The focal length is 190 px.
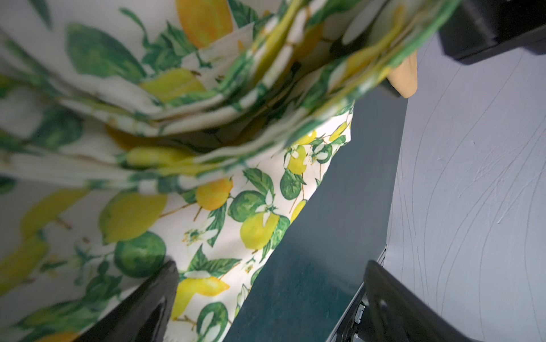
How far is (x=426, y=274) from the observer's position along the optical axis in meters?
0.571

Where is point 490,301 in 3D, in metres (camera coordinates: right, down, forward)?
(0.568, 0.324, 0.493)

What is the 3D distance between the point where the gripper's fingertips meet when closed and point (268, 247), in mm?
43

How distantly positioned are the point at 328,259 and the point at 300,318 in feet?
0.241

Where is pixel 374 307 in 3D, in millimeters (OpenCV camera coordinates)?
(47, 60, 87)

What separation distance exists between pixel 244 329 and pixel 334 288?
0.188 m

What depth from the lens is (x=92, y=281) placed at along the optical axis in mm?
72

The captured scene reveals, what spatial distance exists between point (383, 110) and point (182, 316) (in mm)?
393

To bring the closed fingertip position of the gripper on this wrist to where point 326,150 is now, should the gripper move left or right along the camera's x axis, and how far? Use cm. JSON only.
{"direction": "right", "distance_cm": 5.2}

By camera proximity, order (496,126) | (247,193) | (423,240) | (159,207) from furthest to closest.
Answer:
(423,240) → (496,126) → (247,193) → (159,207)

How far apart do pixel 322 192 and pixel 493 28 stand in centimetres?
15.8

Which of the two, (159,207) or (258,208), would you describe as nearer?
(159,207)

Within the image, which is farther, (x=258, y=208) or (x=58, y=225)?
(x=258, y=208)

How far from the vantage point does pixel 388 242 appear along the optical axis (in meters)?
0.615

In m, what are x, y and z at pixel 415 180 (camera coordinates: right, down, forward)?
(0.429, 0.037, 0.567)

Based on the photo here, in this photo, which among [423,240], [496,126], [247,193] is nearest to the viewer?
[247,193]

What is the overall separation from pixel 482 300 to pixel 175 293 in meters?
0.776

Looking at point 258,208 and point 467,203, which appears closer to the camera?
point 258,208

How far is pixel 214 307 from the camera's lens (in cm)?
11.3

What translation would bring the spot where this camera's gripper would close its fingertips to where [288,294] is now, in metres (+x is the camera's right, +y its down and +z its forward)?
(0.019, 0.068, 0.097)

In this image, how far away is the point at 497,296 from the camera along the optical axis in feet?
1.587

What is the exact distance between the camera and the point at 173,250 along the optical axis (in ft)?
0.300

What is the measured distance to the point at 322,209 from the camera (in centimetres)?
22.0

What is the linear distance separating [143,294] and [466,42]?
0.178 m

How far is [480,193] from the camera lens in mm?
487

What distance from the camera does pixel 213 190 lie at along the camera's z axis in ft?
0.330

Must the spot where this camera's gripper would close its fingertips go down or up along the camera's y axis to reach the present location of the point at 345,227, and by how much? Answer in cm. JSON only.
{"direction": "down", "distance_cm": 3.3}
